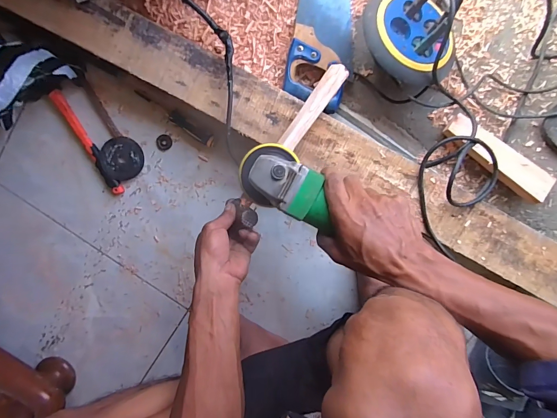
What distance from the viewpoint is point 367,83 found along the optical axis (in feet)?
1.856

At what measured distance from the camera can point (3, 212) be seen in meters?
0.651

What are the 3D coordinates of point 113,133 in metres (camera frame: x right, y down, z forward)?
(-0.322, -0.146, 0.606)

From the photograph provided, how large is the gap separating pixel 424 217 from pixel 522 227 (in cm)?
15.0

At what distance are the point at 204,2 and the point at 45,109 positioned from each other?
36.7 cm

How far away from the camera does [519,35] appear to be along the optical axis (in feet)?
1.813

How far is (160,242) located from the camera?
0.641 metres

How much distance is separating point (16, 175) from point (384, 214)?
720 mm

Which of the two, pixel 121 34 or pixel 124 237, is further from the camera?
pixel 124 237

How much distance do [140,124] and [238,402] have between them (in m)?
0.509

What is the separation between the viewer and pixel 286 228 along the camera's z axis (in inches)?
24.27

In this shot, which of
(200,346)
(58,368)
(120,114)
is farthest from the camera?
(58,368)

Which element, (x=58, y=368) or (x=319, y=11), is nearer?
(x=319, y=11)

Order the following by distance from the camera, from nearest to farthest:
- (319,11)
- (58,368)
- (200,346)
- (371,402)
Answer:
(371,402), (200,346), (319,11), (58,368)

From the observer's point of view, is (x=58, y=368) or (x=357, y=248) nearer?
(x=357, y=248)

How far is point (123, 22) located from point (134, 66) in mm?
67

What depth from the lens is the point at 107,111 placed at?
1.986 ft

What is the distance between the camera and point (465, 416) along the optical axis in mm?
187

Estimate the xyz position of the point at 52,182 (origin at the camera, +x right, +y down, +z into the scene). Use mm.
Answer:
(-458, -54, 631)

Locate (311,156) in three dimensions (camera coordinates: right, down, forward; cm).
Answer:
(5.4, -8.6, 50.8)

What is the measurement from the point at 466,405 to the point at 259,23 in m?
0.599

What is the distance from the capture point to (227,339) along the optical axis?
1.269 feet

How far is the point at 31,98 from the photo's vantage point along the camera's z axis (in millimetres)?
605
